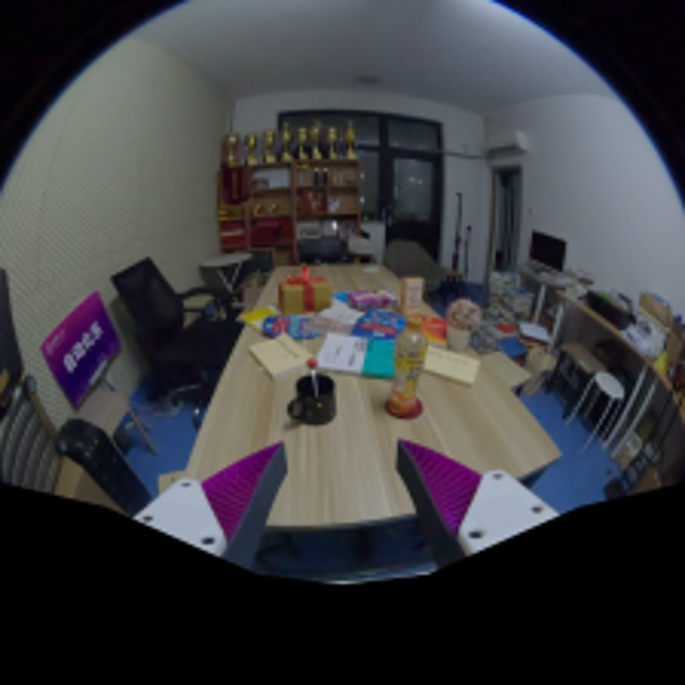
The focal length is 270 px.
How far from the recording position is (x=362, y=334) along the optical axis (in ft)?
3.010

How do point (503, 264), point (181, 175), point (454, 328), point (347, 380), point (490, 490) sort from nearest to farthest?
point (490, 490) → point (347, 380) → point (454, 328) → point (181, 175) → point (503, 264)

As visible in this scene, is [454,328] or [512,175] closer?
[454,328]

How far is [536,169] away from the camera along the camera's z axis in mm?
2004

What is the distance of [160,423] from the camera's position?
4.757 feet

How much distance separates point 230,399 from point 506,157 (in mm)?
4249

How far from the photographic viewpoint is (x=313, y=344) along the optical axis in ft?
2.918

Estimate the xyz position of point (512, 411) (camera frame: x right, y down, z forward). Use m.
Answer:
(0.436, 0.180, 0.569)

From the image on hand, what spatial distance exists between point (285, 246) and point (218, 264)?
1089mm

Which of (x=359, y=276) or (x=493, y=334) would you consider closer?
(x=359, y=276)

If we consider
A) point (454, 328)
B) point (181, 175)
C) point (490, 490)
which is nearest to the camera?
point (490, 490)

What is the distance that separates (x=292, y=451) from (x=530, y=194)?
144.58 inches

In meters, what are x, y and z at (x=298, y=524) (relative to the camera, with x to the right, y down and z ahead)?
(-0.071, 0.294, 0.350)

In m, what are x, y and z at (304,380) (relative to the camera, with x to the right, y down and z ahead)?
(-0.085, 0.088, 0.589)

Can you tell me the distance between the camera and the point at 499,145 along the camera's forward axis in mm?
2386

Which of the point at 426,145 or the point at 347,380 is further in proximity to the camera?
the point at 426,145

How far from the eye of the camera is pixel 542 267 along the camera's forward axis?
2.306 m

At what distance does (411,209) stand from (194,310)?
3.157 m

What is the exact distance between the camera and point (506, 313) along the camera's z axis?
2.252 m

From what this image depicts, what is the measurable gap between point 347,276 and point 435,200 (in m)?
2.760

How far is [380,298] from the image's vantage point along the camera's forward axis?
1.168 m

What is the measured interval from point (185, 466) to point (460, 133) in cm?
502.6

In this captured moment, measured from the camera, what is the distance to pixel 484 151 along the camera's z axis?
2915 mm
